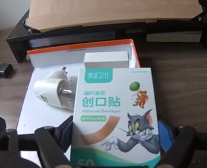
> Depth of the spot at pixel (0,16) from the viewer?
53.0 cm
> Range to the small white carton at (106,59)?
29.0 cm
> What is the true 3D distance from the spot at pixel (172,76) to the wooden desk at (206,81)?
7.4 cm
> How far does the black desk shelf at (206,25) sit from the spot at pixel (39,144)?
39.2 cm
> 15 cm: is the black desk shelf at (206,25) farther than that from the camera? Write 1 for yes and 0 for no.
1
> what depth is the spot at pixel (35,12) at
35.1 cm
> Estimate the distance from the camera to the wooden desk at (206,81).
30.9 cm
